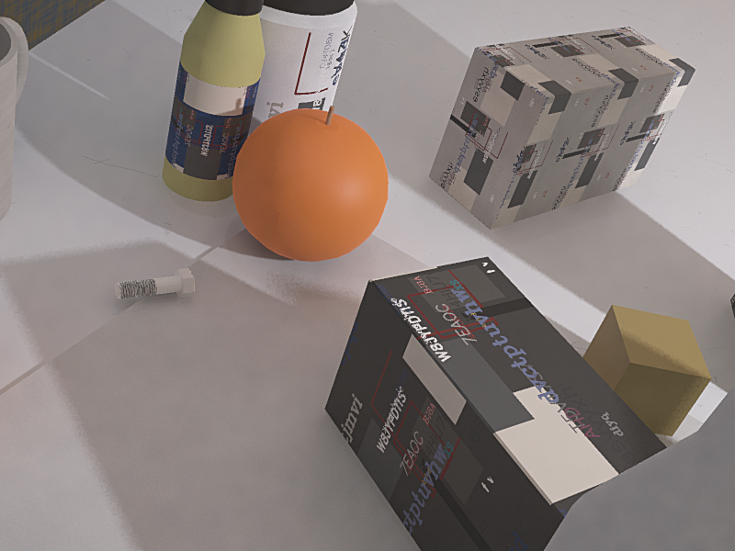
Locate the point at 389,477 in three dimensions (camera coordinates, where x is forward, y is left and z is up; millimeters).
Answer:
(401, -9, -85)

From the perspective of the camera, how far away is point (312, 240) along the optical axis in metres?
0.479

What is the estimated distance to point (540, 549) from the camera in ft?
1.079

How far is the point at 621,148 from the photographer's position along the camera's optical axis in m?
0.637

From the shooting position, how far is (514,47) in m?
0.580

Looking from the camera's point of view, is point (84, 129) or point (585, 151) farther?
point (585, 151)

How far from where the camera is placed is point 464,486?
1.177 feet

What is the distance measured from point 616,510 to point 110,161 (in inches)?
15.81

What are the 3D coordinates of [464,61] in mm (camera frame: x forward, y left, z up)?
(779, -79, 174)

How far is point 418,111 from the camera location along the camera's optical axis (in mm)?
690

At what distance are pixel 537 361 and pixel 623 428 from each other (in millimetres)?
41

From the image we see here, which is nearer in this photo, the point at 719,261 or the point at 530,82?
the point at 530,82

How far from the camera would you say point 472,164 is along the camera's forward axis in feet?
1.939

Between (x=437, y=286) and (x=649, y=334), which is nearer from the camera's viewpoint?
(x=437, y=286)

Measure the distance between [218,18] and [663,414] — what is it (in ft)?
0.973

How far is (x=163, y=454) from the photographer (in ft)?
1.294

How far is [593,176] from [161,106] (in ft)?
0.934
